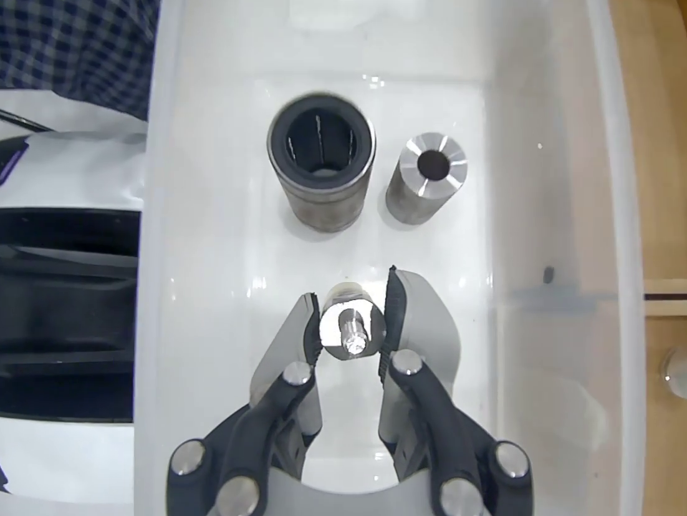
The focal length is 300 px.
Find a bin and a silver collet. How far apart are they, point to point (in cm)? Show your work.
Bin: at (616, 289), depth ≈ 11.7 cm
Silver collet: at (427, 182), depth ≈ 16.1 cm
Offset in the image plane ≈ 9.2 cm
Depth offset = 16.1 - 11.7 = 4.4 cm
Straight-line distance = sqrt(offset in the image plane^2 + depth offset^2) = sqrt(9.2^2 + 4.4^2) = 10.2 cm
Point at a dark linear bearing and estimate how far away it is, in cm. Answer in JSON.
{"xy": [321, 163], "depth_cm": 19.2}
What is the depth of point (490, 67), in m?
0.20
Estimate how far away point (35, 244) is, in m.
0.49
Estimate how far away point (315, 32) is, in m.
0.18
